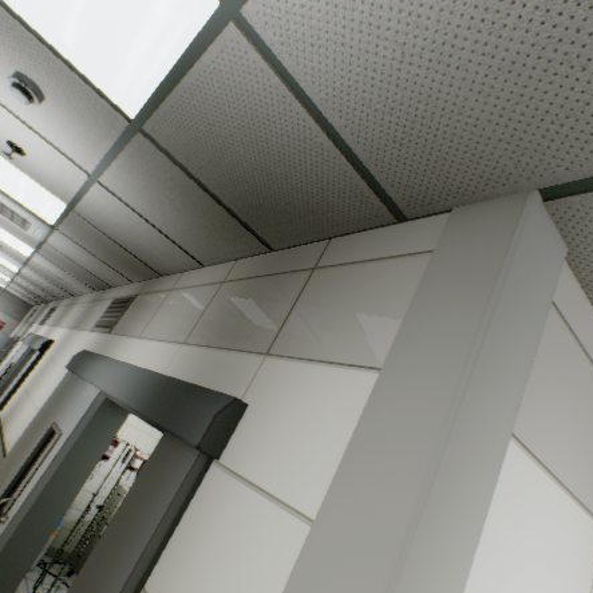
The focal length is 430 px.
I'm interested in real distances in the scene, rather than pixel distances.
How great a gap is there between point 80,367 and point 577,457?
12.2 feet

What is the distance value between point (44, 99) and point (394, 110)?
2.00 m

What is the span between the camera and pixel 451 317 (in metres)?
1.28

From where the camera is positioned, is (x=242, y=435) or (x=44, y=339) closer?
(x=242, y=435)

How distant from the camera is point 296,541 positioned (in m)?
1.20

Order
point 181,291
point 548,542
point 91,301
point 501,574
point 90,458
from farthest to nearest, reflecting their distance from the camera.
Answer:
point 91,301 > point 181,291 > point 90,458 > point 548,542 > point 501,574

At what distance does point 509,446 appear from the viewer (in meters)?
1.29

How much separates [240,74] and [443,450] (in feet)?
4.58

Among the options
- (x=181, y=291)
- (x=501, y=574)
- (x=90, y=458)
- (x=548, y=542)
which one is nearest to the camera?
(x=501, y=574)

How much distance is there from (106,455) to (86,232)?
231 centimetres

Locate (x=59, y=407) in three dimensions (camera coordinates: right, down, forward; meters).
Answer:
(-2.05, 0.97, 3.69)

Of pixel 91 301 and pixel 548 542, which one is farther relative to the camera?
pixel 91 301

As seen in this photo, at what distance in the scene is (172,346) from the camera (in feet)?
9.50

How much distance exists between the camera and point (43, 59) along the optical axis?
2059mm

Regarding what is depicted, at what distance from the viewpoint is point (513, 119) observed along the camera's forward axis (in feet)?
3.97

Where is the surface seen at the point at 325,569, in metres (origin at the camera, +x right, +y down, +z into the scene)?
(0.07, 0.69, 1.05)

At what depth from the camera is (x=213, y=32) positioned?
147 cm

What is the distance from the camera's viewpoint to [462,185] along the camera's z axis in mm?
1491

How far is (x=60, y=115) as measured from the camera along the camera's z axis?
2.44 metres

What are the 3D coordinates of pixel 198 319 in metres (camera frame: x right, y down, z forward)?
(-0.65, 0.16, 2.85)

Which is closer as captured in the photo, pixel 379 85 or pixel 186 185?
pixel 379 85

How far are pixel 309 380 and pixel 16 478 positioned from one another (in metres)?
3.01

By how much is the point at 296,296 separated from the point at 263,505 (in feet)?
3.25
